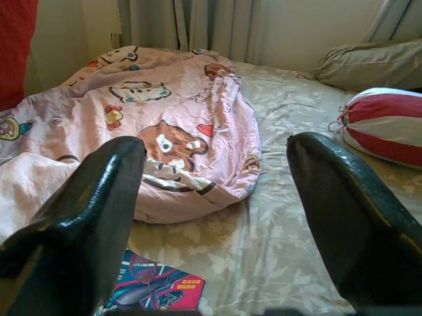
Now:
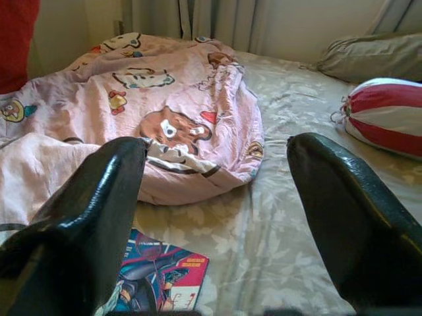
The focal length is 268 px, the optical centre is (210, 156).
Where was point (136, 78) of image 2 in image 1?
[132, 91]
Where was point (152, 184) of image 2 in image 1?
[146, 202]
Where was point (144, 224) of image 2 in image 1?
[138, 244]
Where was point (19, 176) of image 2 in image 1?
[11, 199]
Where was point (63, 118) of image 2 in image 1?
[59, 135]
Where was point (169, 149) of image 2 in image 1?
[164, 166]
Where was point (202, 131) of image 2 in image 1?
[198, 145]
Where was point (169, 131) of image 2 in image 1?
[165, 146]
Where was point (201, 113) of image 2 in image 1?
[197, 126]
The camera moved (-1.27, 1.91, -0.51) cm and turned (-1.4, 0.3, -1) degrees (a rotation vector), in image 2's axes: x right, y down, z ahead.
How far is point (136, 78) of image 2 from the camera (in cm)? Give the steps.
Match in image 1: (132, 91)
Lens distortion: small
With the camera's turn undone = (132, 91) rotated by (1.4, -0.3, 1) degrees = (131, 83)
Shift in x = 131 - 136 = -5 px, too small to triangulate
Estimated depth ≈ 90.7 cm
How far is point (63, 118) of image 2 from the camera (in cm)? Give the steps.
Match in image 1: (59, 135)
Lens distortion: small
With the camera's turn undone = (59, 135) rotated by (1.4, -0.3, 1) degrees = (57, 126)
Shift in y = 126 - 118 = 8 px, too small to triangulate
Estimated depth ≈ 65.3 cm
